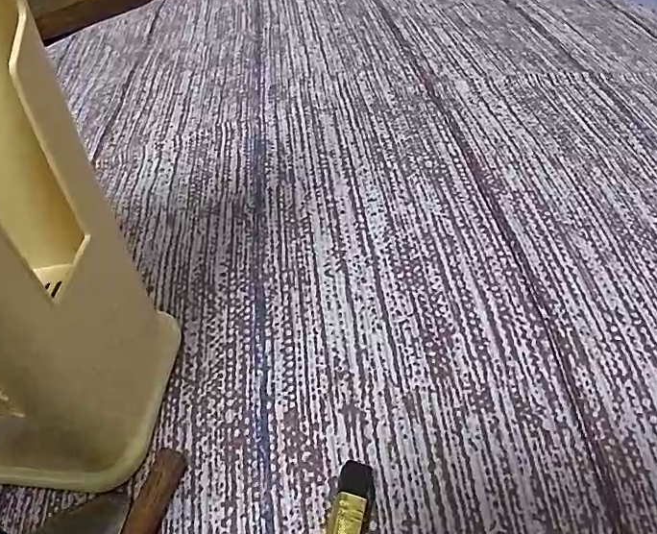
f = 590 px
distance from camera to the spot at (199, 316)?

Approximately 7.3 inches

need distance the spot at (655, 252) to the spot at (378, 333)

Approximately 3.8 inches

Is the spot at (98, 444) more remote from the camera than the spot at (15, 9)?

Yep

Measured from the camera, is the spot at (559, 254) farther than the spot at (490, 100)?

Nope

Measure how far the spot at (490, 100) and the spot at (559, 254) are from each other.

Approximately 4.3 inches

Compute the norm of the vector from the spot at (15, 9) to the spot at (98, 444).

Approximately 4.3 inches

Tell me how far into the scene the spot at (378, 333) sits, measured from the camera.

Approximately 6.6 inches

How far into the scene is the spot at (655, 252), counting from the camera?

Approximately 6.9 inches

